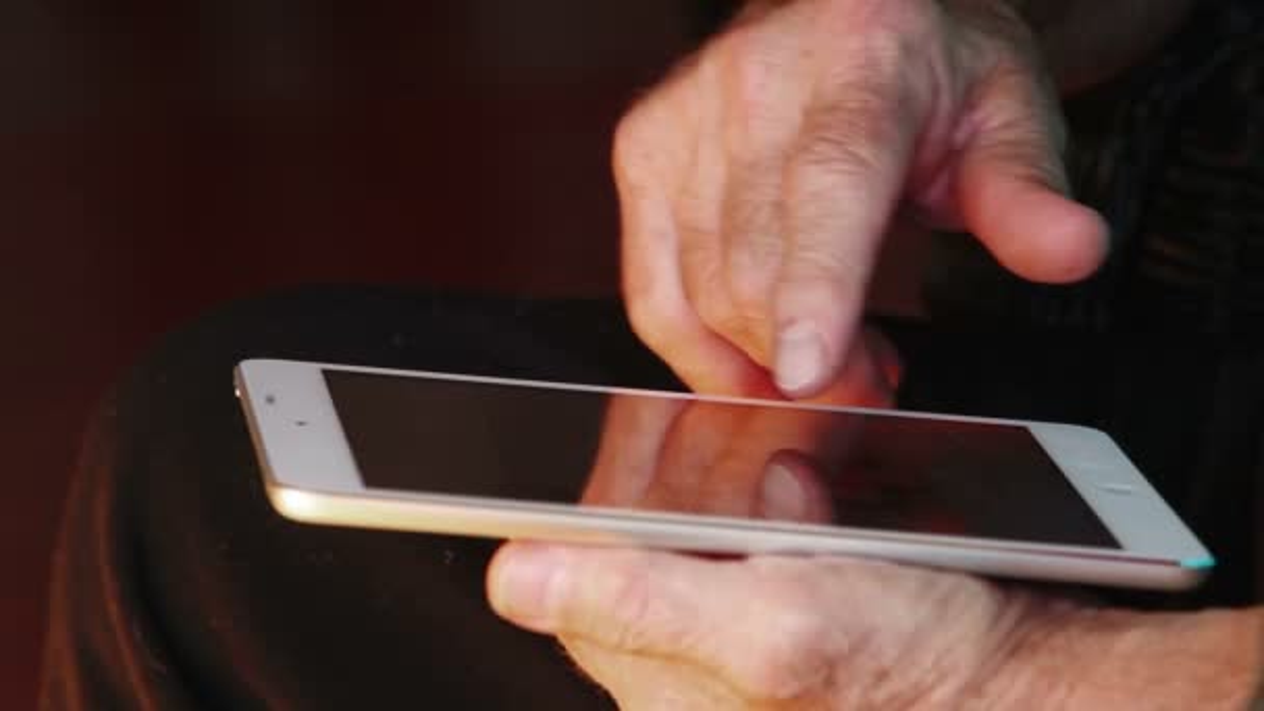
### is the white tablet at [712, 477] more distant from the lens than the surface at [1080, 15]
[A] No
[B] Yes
A

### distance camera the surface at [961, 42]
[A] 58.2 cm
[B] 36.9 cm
A

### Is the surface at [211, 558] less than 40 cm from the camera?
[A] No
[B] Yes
A

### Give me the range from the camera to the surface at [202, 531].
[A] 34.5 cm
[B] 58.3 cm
B

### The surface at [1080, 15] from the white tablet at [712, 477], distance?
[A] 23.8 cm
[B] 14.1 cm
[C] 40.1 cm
A

